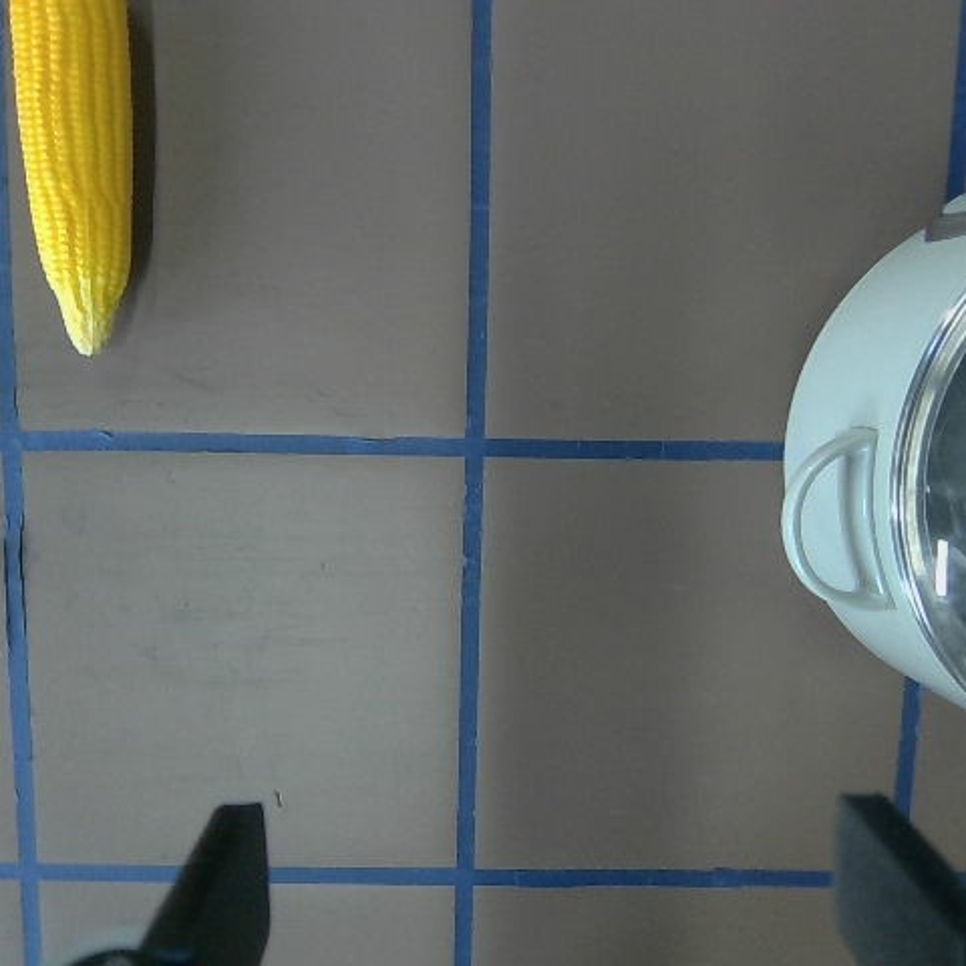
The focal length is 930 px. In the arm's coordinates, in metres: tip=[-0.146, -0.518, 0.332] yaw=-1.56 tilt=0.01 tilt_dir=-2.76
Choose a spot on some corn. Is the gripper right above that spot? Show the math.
Corn: at (69, 41)
Spot straight below the gripper: (492, 524)
Offset right in the picture ≈ -0.191 m
Offset up in the picture ≈ 0.230 m
Picture right, in the arm's axes = (cos(yaw), sin(yaw)) = (cos(-1.56), sin(-1.56)) = (0.011, -1.000)
Picture up, in the arm's axes = (-sin(yaw), cos(yaw)) = (1.000, 0.011)
Move = offset right × picture right + offset up × picture up = -0.191 × (0.011, -1.000) + 0.230 × (1.000, 0.011) = (0.228, 0.194) m
Target = tip + move = (-0.146, -0.518) + (0.228, 0.194) = (0.082, -0.324) m
Length of the move = √(0.228² + 0.194²) = 0.299 m
Lined up (within 0.02 m)? 0.299 ≥ 0.02, so no
